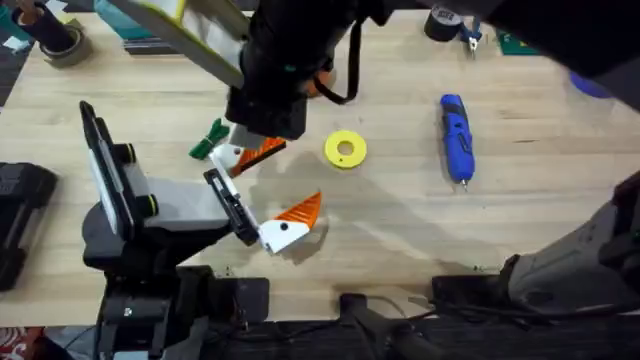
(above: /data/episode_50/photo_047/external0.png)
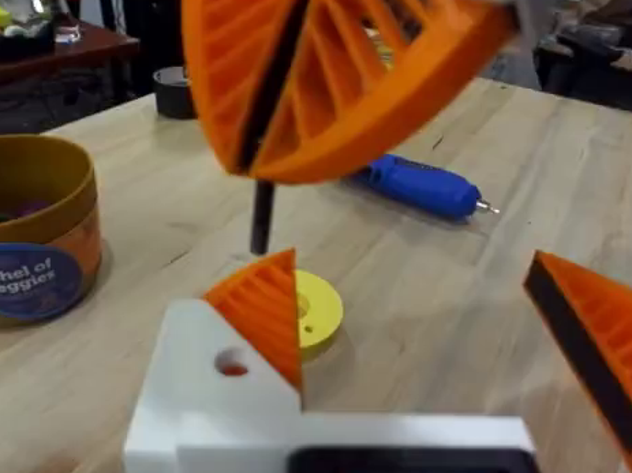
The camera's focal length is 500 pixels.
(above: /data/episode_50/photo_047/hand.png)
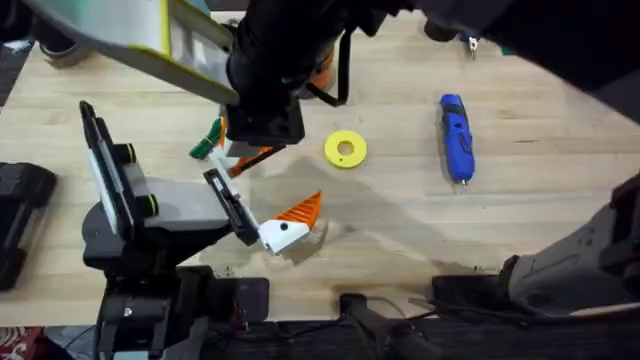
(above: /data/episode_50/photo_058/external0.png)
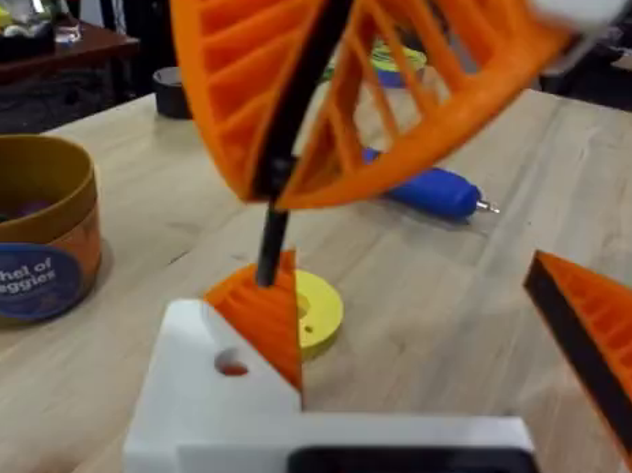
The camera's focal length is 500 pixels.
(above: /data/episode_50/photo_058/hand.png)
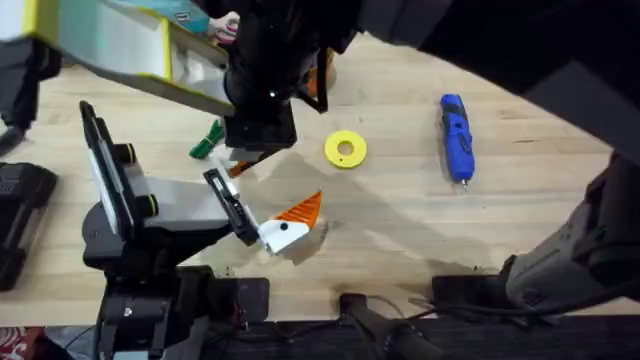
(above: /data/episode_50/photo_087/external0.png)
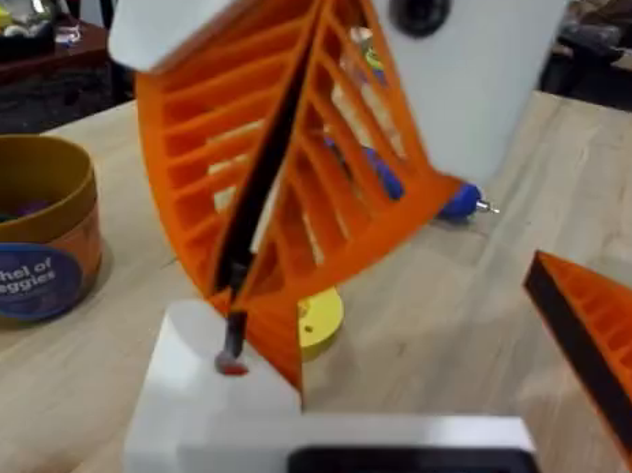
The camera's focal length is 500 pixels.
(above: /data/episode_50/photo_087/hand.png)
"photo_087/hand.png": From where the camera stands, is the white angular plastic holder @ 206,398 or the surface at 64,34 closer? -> The white angular plastic holder @ 206,398.
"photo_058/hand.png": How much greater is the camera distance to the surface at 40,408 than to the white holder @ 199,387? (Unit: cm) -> About 21.3 centimetres.
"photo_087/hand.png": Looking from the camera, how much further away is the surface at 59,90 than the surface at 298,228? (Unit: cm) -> About 337.6 centimetres.
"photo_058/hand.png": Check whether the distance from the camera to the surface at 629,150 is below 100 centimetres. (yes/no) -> Yes.
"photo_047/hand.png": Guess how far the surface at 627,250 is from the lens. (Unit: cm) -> About 51.0 centimetres.
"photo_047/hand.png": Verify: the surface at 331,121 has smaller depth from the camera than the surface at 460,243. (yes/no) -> Yes.
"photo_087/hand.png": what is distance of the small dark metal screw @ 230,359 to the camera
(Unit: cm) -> About 13.1 centimetres.
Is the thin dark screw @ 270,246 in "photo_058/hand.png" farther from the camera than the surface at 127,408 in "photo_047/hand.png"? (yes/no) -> No.
